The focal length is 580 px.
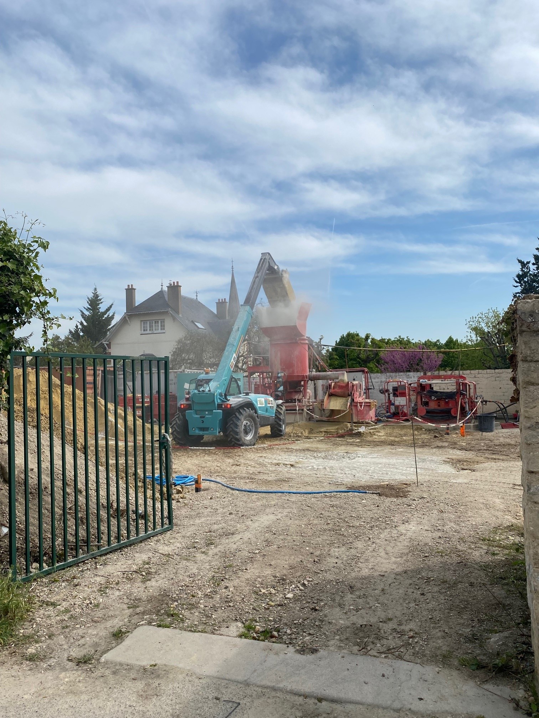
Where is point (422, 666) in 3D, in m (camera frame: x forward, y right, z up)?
(3.41, 0.89, -1.80)

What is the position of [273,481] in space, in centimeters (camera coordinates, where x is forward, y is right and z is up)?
(990, 7, -207)

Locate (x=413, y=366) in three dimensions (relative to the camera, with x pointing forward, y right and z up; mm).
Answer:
(41656, 10257, -547)

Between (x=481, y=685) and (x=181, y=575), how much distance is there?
9.03 ft

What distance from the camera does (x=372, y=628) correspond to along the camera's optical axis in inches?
156

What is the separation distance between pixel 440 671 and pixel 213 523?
156 inches

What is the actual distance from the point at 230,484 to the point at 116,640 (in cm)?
563

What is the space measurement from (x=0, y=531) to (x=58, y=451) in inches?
83.5

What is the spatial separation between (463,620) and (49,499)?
4.04 m

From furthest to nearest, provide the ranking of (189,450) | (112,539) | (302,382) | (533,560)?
(302,382) > (189,450) > (112,539) > (533,560)

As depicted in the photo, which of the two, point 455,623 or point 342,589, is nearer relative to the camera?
point 455,623

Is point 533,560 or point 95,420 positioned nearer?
point 533,560

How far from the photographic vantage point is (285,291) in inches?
719

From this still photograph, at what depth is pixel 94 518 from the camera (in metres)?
6.35

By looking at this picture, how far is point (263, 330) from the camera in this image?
776 inches

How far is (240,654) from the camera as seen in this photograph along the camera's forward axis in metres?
3.65

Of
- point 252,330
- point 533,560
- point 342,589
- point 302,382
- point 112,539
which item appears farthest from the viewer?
point 252,330

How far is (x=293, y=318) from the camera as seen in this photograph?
1894 cm

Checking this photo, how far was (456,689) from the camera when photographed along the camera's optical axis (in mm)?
3148

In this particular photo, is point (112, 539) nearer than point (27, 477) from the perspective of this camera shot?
No

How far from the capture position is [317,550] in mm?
5738

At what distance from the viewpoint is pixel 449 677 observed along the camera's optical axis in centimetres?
327

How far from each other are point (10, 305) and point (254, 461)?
324 inches
